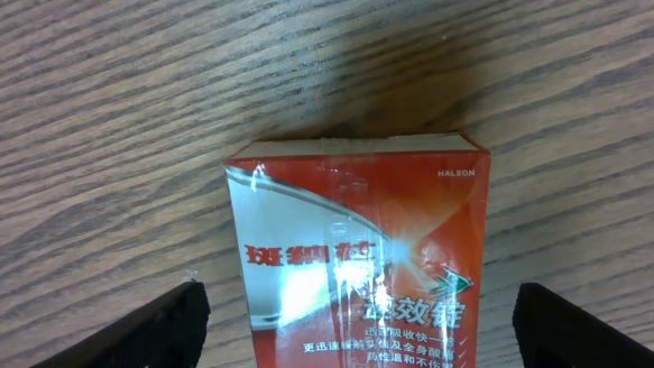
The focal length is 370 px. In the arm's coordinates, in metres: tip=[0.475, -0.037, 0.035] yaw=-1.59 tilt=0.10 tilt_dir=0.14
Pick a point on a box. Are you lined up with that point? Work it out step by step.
Box: pixel (360, 210)
Going straight down, the gripper lands at: (355, 288)
Gap right in the image ≈ 0.002 m
Gap up in the image ≈ 0.023 m
Image right, in the arm's axes = (cos(yaw), sin(yaw)) = (cos(-1.59), sin(-1.59)) = (-0.019, -1.000)
Image up, in the arm's axes = (-sin(yaw), cos(yaw)) = (1.000, -0.019)
Move = gap right × image right + gap up × image up = 0.002 × (-0.019, -1.000) + 0.023 × (1.000, -0.019) = (0.023, -0.002) m
Goal = tip + move = (0.475, -0.037) + (0.023, -0.002) = (0.498, -0.039) m
Length of the move = √(0.023² + (-0.002)²) = 0.023 m
Lined up (within 0.02 m)? 0.023 ≥ 0.02, so no
